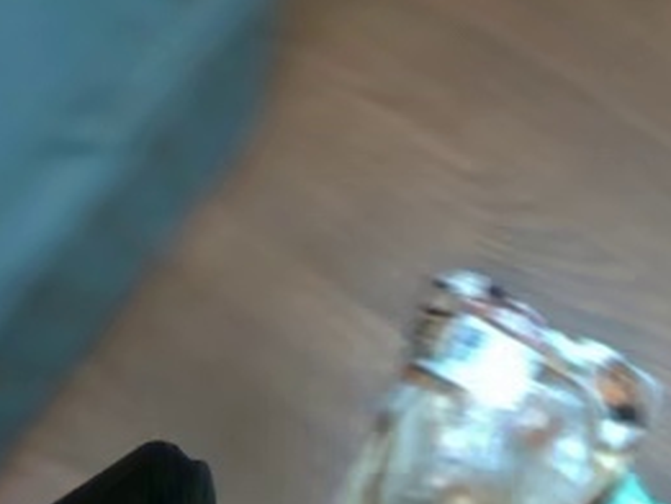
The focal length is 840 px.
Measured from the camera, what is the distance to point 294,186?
542 millimetres

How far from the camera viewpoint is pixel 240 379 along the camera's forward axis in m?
0.518

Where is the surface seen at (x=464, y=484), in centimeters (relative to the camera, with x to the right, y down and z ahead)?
(7.3, 12.9, 46.9)

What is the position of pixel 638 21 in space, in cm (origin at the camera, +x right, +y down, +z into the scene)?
(21.9, -16.7, 57.1)

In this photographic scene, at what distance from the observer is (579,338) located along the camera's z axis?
524mm

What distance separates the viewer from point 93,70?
0.520 metres

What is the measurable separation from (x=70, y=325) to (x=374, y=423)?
185mm

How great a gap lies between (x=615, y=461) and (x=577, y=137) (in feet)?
0.705

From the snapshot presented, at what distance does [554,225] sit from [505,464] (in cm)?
16.2

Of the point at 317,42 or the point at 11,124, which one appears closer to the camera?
the point at 11,124

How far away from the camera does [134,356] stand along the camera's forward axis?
520 millimetres

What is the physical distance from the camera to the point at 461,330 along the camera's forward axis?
495 mm

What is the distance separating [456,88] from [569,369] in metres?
0.203

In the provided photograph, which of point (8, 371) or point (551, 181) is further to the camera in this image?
point (551, 181)

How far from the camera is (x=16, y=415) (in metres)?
0.510

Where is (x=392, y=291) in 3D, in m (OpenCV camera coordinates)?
(0.037, 0.025, 0.528)

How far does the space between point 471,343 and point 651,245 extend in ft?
0.495

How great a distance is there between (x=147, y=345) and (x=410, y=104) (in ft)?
0.731

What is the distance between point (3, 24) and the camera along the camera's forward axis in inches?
20.65

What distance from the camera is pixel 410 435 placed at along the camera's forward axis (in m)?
0.492
